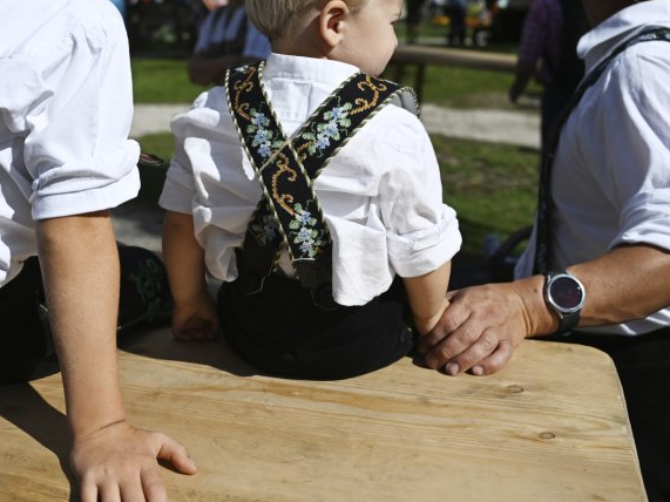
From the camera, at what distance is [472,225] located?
677 centimetres

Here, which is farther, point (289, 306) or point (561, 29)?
point (561, 29)

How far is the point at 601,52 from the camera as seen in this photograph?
233 cm

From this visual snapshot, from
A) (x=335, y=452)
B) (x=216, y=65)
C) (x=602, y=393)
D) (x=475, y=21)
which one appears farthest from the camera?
(x=475, y=21)

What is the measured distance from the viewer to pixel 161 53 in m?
24.9

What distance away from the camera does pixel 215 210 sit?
5.33 ft

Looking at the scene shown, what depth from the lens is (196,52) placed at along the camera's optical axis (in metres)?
5.64

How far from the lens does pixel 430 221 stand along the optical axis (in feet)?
5.19

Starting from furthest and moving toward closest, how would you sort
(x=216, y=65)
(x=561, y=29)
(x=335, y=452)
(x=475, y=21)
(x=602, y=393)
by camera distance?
(x=475, y=21)
(x=561, y=29)
(x=216, y=65)
(x=602, y=393)
(x=335, y=452)

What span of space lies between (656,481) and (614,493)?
1.00 m

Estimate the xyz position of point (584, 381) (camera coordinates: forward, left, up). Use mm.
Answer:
(1797, -482, -254)

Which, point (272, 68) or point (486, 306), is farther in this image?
point (486, 306)

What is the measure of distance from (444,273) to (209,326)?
0.55 meters

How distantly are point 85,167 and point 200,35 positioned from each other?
14.7ft

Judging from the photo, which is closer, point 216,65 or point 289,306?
point 289,306

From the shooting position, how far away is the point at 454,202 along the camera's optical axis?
751cm

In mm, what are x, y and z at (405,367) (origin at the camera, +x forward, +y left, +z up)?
(1830, -140, -235)

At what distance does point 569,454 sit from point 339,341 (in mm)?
452

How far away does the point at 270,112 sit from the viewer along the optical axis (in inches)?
61.5

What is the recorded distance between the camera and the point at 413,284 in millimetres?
1710

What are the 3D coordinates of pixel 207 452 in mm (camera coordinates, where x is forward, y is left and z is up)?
(1449, 208, -327)

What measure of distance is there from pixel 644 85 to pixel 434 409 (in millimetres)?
921

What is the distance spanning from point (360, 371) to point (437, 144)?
28.2 ft
